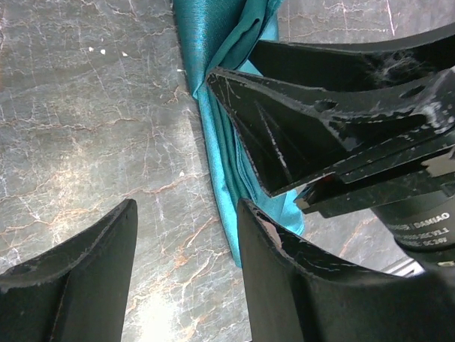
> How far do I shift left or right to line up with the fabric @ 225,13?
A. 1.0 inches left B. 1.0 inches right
B
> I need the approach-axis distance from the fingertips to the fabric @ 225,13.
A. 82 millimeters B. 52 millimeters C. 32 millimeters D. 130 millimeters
D
